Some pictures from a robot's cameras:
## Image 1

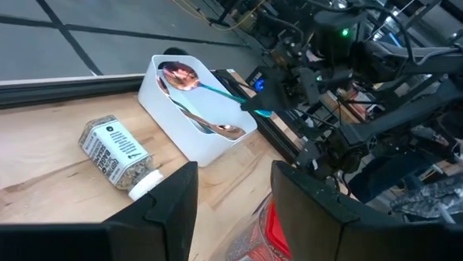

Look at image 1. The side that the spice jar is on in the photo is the left.
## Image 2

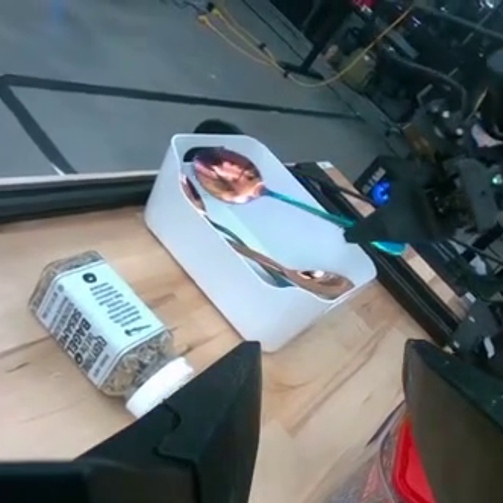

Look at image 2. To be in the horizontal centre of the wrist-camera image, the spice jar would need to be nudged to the right.
